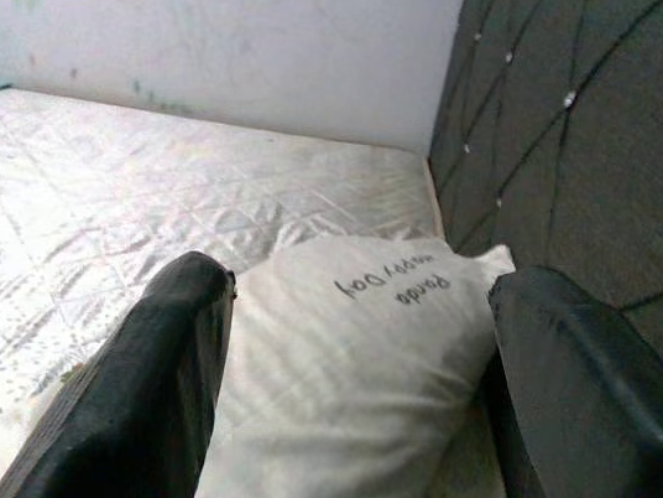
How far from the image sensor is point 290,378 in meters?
0.41

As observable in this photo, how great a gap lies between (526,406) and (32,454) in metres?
0.08

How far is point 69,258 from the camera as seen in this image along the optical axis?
80.2 centimetres

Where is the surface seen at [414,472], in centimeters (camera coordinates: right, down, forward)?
(7.0, 18.6, 41.6)

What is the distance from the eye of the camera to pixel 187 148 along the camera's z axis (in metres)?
1.26

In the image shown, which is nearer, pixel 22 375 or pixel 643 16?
pixel 643 16

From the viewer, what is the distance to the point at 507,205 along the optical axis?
687 millimetres

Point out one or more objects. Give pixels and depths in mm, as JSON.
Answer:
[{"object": "pillow", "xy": [348, 337], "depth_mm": 460}, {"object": "headboard", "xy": [595, 140], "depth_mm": 475}]

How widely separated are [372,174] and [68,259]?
735 mm

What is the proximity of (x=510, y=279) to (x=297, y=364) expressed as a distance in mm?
342

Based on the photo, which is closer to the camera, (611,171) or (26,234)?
(611,171)

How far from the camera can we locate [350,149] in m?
1.40

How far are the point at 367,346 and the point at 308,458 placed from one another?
126mm

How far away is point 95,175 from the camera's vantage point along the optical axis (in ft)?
3.48

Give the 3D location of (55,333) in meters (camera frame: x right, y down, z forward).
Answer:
(-0.364, 0.112, 0.657)

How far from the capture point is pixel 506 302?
0.325 ft

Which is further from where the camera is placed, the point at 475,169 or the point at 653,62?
the point at 475,169

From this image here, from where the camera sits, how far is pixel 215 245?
0.90 m
